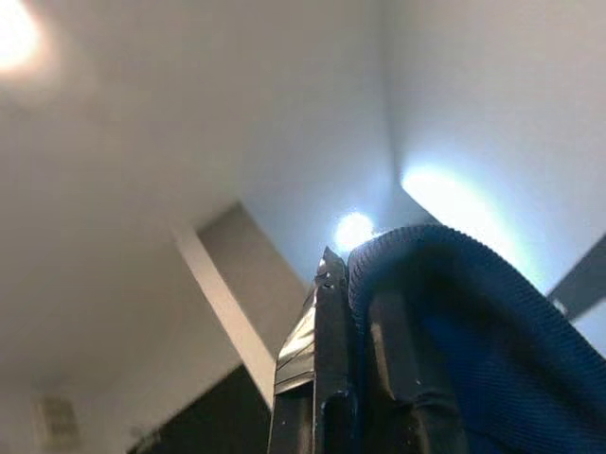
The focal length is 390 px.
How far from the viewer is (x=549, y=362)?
7.6cm

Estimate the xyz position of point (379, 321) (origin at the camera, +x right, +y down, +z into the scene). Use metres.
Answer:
(0.014, 0.018, 0.070)

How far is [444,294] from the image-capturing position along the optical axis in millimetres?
84

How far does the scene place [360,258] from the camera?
3.14 inches

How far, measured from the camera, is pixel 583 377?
7.5 centimetres

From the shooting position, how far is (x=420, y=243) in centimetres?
8.1

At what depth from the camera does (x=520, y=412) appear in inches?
3.20

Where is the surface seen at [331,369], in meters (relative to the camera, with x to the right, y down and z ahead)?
(0.005, 0.025, 0.066)

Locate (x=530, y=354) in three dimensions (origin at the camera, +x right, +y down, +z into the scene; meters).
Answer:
(0.046, 0.027, 0.078)

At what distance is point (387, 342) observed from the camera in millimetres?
67

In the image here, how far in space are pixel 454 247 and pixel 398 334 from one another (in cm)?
2.5

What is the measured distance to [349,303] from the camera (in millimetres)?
76

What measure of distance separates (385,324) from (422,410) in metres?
0.015

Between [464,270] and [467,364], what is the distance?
0.073 ft

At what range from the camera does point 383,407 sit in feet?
0.202

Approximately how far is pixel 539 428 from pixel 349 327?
0.048m
